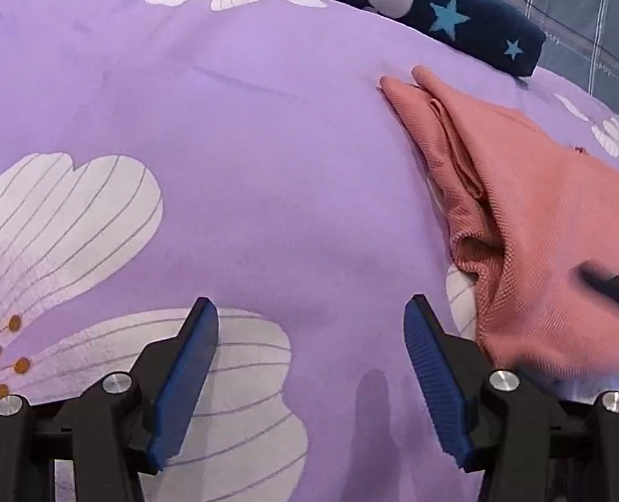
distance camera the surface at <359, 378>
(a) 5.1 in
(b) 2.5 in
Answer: (a) 5.1 in
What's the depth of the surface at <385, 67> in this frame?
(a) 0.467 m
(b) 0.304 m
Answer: (b) 0.304 m
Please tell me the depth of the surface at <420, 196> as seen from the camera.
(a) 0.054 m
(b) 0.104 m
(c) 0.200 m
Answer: (c) 0.200 m
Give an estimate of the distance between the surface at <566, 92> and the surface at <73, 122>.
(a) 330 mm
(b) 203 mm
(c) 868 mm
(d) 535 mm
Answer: (c) 868 mm
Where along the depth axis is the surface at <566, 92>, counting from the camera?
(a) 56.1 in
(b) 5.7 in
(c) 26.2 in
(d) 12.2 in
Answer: (c) 26.2 in
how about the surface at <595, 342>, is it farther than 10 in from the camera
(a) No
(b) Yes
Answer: (a) No
